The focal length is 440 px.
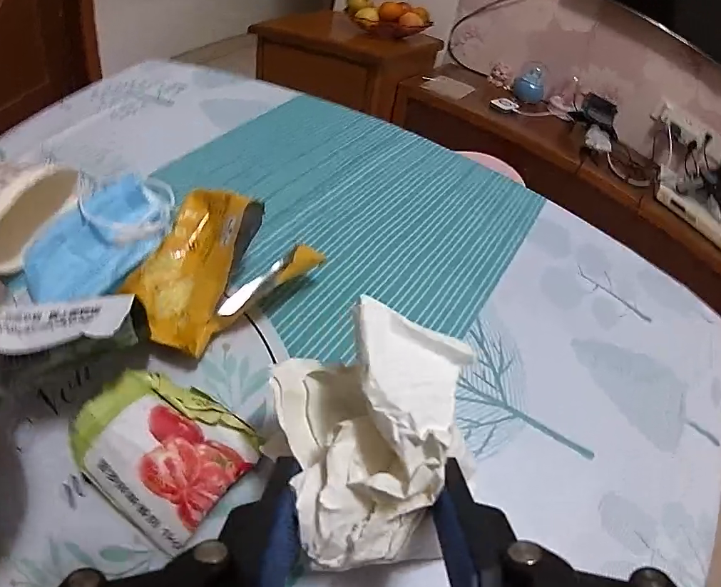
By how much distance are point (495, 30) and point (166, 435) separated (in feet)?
5.150

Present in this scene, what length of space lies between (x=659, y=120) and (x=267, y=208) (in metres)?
1.432

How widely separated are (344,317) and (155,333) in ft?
0.288

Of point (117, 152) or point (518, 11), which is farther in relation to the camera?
point (518, 11)

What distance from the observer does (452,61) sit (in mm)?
1409

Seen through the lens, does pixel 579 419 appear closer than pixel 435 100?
Yes

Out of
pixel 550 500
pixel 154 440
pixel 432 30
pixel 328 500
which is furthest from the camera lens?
pixel 432 30

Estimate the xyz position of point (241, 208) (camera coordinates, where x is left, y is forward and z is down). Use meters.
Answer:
(0.054, 0.192, -0.040)

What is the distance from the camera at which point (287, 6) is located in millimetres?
2428

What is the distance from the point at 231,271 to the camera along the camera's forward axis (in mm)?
183

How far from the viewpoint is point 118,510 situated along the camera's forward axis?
0.432 feet

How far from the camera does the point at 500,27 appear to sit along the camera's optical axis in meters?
1.237

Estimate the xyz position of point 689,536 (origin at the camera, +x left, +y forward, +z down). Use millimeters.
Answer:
(-165, 145, 113)

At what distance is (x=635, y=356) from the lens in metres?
0.215

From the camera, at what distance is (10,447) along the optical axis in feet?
0.450

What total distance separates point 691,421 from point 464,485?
19.1 cm

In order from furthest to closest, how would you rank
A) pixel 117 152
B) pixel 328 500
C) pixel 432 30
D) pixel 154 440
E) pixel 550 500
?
pixel 432 30, pixel 117 152, pixel 550 500, pixel 154 440, pixel 328 500

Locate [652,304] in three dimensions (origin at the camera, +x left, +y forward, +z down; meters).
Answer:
(-0.198, 0.249, 0.001)

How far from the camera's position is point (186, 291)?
18.4 cm

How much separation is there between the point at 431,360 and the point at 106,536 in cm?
13.5

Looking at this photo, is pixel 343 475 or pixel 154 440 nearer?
pixel 343 475

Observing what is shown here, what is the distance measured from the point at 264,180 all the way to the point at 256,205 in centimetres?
8.5

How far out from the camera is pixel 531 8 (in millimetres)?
1134
